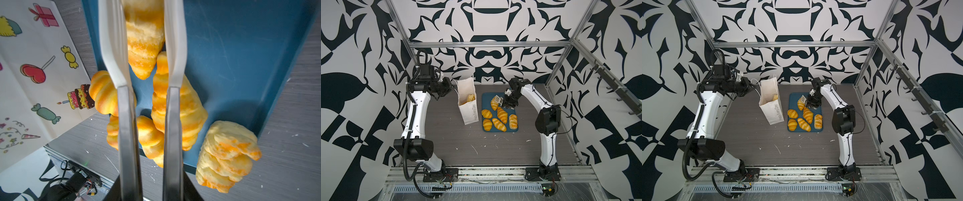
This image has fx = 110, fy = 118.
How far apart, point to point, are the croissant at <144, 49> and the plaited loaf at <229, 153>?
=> Around 158 mm.
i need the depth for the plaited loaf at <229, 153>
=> Its depth is about 141 mm.
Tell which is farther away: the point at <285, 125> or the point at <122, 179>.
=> The point at <285, 125> is more distant.
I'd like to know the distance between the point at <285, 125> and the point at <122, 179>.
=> 208 mm or so.
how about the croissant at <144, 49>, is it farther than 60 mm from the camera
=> Yes
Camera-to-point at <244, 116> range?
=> Roughly 158 mm.
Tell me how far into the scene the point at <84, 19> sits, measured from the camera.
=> Estimated at 201 mm.
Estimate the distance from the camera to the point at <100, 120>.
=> That's 309 mm.
